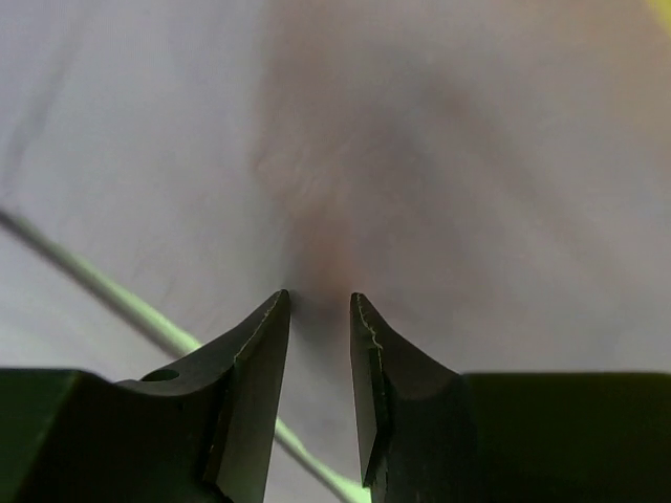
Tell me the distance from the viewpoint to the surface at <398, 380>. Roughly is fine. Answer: Roughly 72 mm.
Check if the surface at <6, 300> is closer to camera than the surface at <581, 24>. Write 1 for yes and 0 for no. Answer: 0
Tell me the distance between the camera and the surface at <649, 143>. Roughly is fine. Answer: Roughly 132 mm.
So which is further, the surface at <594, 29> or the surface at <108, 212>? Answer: The surface at <108, 212>.
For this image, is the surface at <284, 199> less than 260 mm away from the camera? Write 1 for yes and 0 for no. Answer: 1
